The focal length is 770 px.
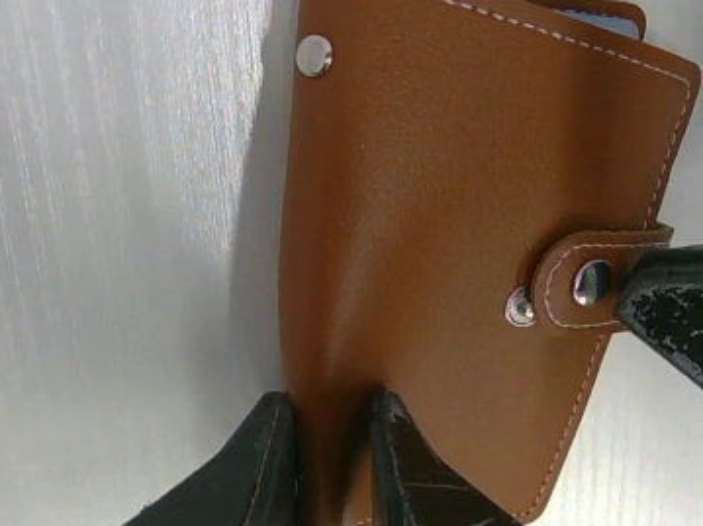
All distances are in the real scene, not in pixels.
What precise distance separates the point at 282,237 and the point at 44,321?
4.4 cm

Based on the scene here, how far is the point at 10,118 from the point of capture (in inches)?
4.67

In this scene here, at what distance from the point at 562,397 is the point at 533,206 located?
4.6 cm

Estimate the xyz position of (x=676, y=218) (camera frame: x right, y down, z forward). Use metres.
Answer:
(0.075, -0.010, 0.180)

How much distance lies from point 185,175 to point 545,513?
0.13m

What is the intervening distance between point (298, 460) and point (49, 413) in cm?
4.6

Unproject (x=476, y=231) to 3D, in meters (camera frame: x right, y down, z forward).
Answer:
(0.023, -0.006, 0.141)

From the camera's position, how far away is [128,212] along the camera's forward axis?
13.0 cm

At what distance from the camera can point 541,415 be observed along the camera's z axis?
0.16 m

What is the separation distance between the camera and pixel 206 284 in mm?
139

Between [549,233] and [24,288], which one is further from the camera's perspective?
[549,233]

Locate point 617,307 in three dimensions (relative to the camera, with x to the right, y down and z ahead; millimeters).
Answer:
(53, 9, 153)

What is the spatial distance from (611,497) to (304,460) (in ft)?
0.34

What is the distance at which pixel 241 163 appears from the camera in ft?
0.44

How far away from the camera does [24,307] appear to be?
0.418ft

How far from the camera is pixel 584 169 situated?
0.14 m

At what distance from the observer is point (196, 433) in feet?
0.48

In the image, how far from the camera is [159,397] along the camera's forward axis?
142mm
